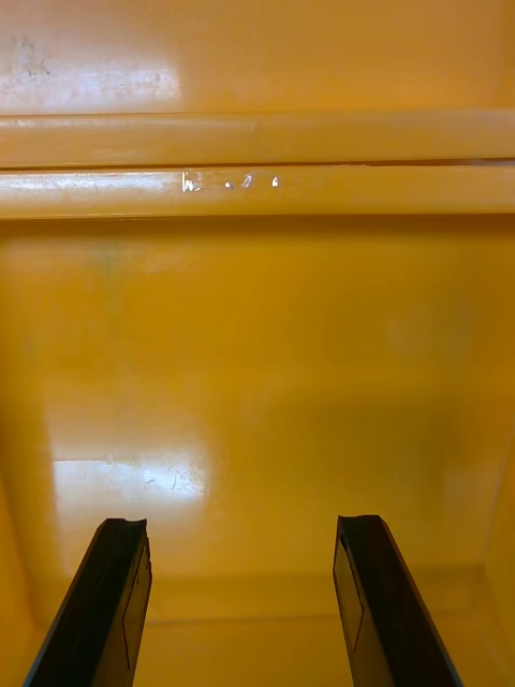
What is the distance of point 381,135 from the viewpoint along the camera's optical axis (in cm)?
13.3

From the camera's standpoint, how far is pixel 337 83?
185mm

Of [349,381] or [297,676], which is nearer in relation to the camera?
[349,381]

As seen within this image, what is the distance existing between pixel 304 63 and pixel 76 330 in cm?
16.7

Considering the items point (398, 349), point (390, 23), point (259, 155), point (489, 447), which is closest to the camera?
point (259, 155)

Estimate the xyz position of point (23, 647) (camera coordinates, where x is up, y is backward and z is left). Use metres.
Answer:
(-0.199, -0.264, 0.142)

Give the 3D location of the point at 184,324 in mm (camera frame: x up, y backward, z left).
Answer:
(4, -219, 33)

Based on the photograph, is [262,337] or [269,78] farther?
[262,337]

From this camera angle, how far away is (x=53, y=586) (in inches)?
10.73

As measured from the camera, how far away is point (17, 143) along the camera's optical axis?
0.133m

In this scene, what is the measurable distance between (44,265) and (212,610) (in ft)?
0.806

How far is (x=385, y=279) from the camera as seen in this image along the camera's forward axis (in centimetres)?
21.2

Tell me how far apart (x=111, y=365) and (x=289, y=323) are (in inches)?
3.84

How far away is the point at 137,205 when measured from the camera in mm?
140

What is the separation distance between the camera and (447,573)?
0.276 meters

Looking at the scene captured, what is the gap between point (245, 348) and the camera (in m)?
0.223

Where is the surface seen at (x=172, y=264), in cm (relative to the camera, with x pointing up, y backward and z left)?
(3.4, -20.8, 3.7)

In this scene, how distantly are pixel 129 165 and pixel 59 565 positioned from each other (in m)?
0.256

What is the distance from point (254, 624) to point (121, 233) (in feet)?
0.875

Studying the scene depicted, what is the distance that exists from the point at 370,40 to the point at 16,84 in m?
0.156

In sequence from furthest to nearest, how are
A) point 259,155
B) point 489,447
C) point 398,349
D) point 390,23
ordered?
1. point 489,447
2. point 398,349
3. point 390,23
4. point 259,155

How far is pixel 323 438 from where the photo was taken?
0.242 meters

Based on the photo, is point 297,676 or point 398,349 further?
point 297,676
